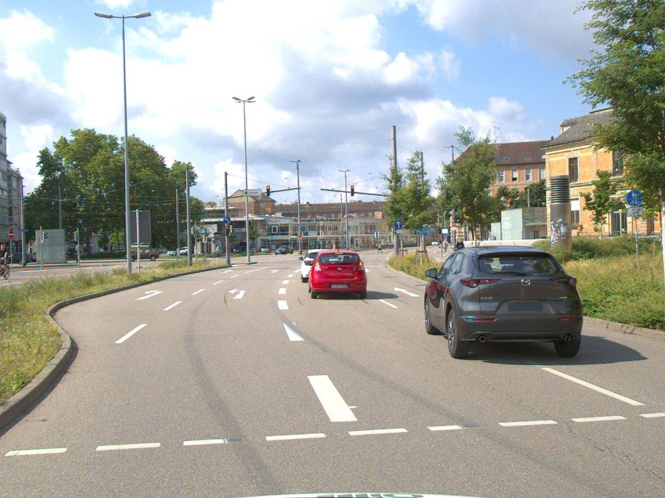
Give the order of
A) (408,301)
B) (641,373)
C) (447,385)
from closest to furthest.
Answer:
(447,385), (641,373), (408,301)

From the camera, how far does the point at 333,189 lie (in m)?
55.1

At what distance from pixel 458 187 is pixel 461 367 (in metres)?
14.7

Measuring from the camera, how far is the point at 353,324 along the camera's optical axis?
45.0ft

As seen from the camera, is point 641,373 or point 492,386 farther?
point 641,373

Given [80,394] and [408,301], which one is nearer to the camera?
[80,394]

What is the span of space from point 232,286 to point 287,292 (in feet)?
13.9

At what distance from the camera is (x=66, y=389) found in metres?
7.51

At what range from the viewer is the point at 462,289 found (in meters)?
8.67

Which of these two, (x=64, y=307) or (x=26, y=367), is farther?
(x=64, y=307)

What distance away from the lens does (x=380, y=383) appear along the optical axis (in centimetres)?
770

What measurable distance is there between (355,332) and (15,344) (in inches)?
222

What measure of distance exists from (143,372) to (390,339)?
14.6ft

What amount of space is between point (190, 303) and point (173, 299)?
1807mm

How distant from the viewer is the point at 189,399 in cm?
699

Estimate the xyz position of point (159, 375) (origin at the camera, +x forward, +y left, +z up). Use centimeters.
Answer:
(826, 212, -149)

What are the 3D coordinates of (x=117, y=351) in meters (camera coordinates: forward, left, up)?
(10.16, 3.25, -1.48)

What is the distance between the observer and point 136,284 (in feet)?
90.0

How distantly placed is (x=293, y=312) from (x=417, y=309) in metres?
3.03

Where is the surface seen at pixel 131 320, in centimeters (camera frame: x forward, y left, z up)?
(1472, 441, -149)

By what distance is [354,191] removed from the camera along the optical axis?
5508 centimetres

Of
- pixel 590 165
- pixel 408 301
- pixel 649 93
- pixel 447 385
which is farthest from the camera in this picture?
pixel 590 165

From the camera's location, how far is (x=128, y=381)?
7892 millimetres
